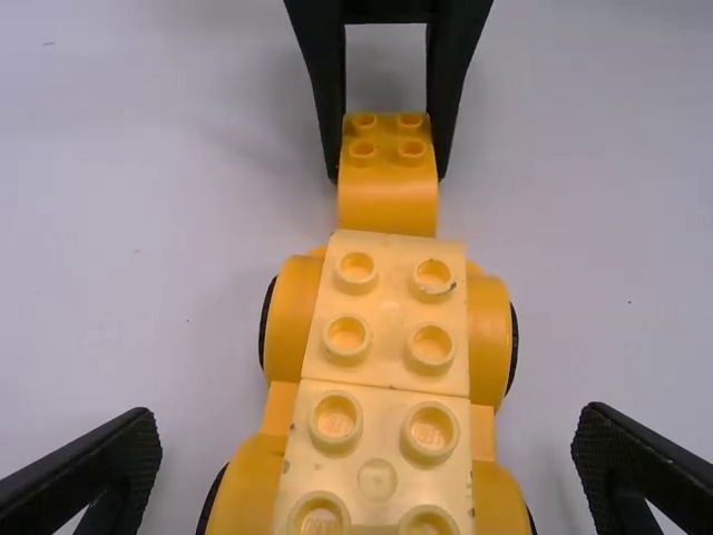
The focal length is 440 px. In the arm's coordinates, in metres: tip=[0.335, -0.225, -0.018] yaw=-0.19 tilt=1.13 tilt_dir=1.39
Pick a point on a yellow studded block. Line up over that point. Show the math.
Yellow studded block: at (390, 322)
Spot straight below the gripper: (368, 429)
Offset right in the picture ≈ 0.006 m
Offset up in the picture ≈ 0.013 m
Picture right, in the arm's axes = (cos(yaw), sin(yaw)) = (cos(-0.19), sin(-0.19)) = (0.982, -0.189)
Picture up, in the arm's axes = (-sin(yaw), cos(yaw)) = (0.189, 0.982)
Move = offset right · picture right + offset up · picture up = 0.006 · (0.982, -0.189) + 0.013 · (0.189, 0.982) = (0.008, 0.012) m
Goal = tip + move = (0.335, -0.225) + (0.008, 0.012) = (0.343, -0.213) m
Length of the move = √(0.008² + 0.012²) = 0.014 m
Lined up already (within 0.02 m)? 0.014 < 0.02, so yes
